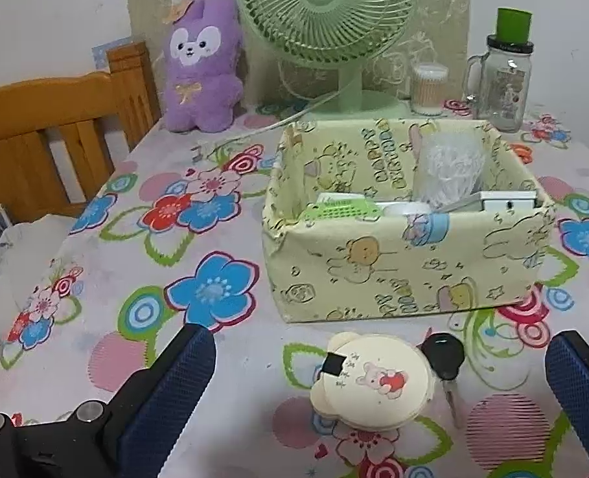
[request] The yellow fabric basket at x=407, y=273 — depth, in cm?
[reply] It's roughly 25.5 cm from the lens.
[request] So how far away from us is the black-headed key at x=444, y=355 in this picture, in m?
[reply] 0.259 m from the camera.
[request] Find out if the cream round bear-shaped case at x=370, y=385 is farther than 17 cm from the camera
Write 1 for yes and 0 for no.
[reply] 1
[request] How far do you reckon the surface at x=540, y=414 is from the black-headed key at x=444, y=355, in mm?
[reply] Close to 82 mm.
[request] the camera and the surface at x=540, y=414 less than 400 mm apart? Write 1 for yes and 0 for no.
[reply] 1
